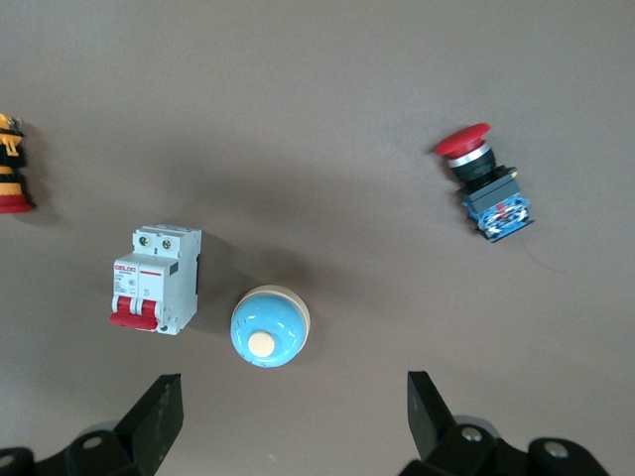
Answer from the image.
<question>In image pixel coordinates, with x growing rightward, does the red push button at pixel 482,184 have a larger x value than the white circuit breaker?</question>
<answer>Yes</answer>
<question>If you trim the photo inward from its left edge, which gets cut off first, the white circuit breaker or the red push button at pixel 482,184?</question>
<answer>The white circuit breaker</answer>
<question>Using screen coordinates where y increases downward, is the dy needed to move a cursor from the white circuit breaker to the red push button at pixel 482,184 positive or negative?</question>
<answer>Negative</answer>
